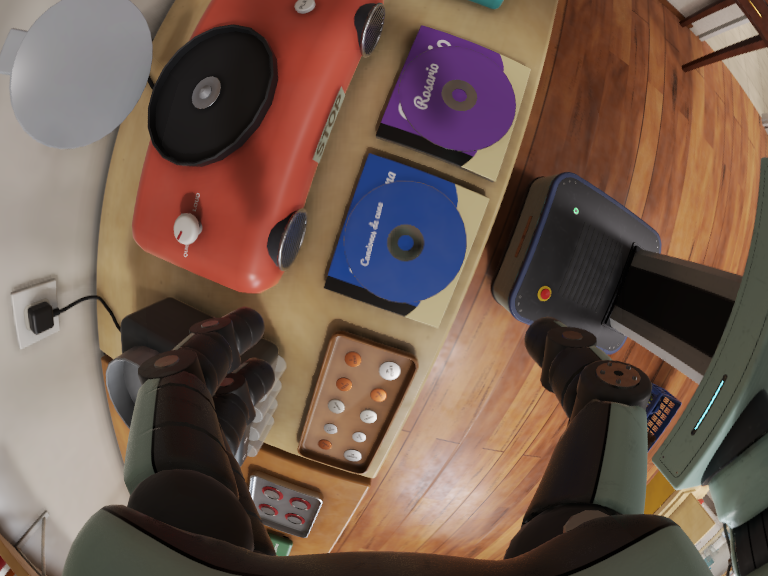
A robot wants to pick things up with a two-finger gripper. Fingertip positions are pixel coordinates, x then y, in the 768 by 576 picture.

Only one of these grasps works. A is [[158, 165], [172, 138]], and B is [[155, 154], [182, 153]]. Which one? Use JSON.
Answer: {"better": "A", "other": "slips"}

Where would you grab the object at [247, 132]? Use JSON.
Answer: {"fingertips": [[164, 169], [177, 144]]}

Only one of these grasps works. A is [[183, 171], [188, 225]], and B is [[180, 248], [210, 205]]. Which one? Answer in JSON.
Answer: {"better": "B", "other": "finger_hits_object"}

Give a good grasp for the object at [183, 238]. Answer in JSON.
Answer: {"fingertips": [[193, 199], [197, 254]]}

